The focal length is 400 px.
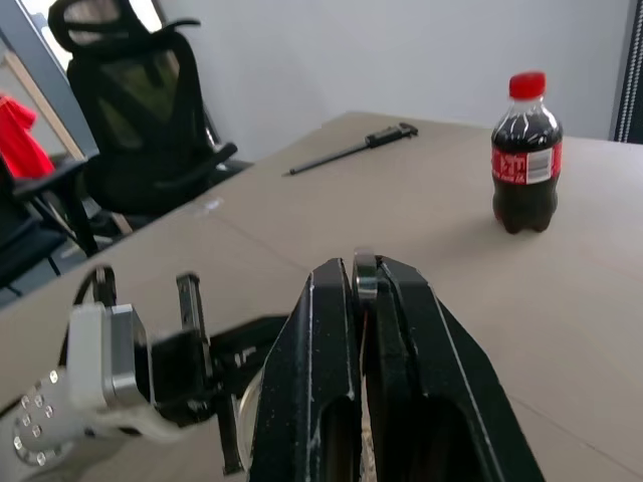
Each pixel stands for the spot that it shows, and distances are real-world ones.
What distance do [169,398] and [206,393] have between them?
1.9 centimetres

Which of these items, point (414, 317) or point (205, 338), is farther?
point (205, 338)

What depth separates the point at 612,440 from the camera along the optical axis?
0.23 meters

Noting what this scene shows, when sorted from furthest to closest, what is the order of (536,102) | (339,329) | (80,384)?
1. (536,102)
2. (80,384)
3. (339,329)

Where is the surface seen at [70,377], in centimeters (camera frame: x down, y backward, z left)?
(6.5, -18.5, 11.7)

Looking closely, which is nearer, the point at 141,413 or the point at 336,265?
the point at 336,265

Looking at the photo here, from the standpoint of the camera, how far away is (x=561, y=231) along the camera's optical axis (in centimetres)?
37.6

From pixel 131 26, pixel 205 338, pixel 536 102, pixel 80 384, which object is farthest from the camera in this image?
pixel 131 26

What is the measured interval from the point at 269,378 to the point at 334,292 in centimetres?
2.1

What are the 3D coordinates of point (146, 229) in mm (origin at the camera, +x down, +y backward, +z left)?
(-18, -675, 294)

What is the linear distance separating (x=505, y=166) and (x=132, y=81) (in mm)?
1009

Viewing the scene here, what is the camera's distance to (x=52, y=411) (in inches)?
8.51

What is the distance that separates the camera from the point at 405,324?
0.07m

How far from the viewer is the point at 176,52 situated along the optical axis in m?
0.99

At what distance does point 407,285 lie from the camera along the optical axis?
7.8 cm

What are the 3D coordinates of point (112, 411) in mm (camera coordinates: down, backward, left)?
(82, -187, 98)

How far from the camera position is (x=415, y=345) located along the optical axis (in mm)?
63

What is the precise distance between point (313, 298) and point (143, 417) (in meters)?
0.17

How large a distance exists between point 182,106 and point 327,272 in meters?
1.07

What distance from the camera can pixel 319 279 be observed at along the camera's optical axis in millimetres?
80

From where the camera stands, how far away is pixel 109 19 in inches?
38.09

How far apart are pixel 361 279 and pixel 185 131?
1063mm

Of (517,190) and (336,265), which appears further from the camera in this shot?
(517,190)
